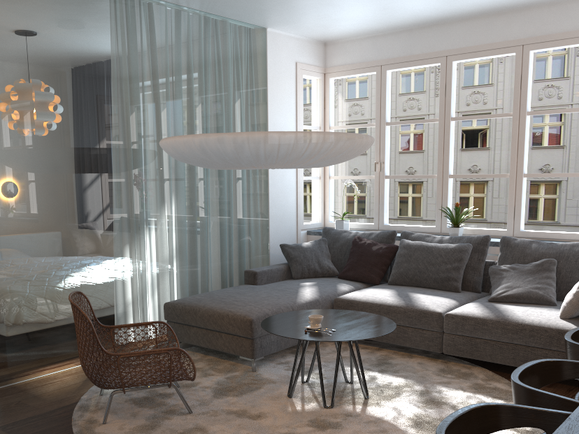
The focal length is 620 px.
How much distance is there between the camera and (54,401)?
377 centimetres

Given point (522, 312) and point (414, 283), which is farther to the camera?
point (414, 283)

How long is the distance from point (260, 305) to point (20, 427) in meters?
1.89

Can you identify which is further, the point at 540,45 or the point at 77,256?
the point at 540,45

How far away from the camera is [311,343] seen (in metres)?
5.10

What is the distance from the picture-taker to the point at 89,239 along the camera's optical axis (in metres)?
4.57

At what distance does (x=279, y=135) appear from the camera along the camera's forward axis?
11.9 ft

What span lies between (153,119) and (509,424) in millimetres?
3853

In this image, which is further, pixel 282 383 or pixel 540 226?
pixel 540 226

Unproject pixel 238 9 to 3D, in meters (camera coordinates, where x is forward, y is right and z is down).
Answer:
(5.40, -0.43, -1.74)

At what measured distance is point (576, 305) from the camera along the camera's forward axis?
4098mm

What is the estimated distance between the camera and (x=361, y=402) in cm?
372

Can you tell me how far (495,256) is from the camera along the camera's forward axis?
545 cm

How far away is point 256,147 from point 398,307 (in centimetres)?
182

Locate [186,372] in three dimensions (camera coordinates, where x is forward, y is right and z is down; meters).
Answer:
(3.47, -0.59, 0.90)

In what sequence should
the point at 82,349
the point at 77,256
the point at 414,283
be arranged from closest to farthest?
the point at 82,349, the point at 77,256, the point at 414,283

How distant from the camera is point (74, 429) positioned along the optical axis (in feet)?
10.9

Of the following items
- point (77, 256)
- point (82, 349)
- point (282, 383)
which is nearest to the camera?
point (82, 349)

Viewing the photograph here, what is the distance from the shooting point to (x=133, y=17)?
4.86 m

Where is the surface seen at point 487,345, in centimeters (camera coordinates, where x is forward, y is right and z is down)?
(427, 137, 89)

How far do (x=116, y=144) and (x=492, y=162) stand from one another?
5988 centimetres

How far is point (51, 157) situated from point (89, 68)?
727 millimetres

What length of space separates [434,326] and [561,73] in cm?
5859
